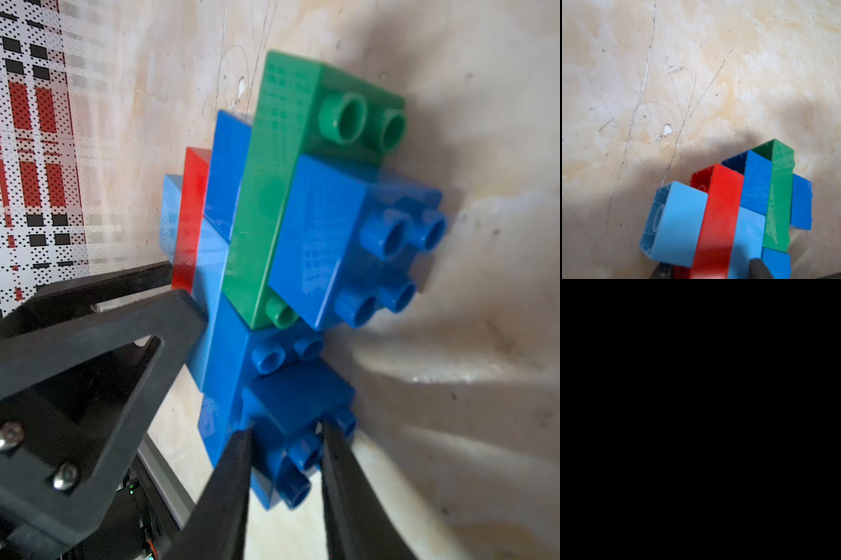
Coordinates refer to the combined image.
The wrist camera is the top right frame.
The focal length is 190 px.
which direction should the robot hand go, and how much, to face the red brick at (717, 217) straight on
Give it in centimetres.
Right 0.4 cm, up 2.3 cm.

